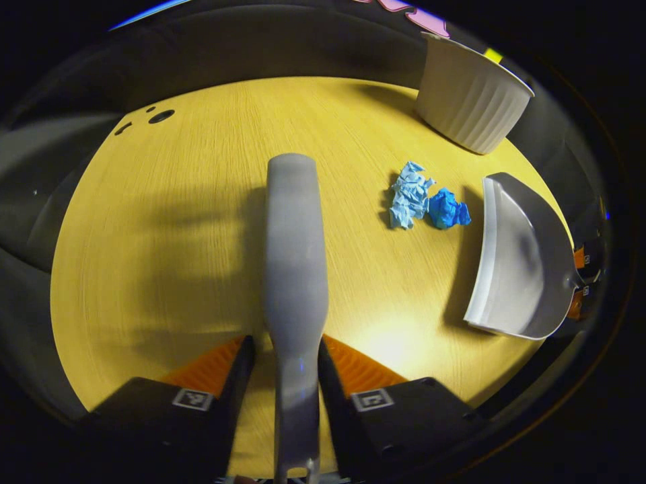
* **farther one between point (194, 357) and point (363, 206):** point (363, 206)
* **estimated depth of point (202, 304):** 12.6 cm
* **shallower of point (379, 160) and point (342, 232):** point (342, 232)
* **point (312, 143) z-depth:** 21.7 cm
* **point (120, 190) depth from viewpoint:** 15.1 cm
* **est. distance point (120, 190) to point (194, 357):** 21.4 cm
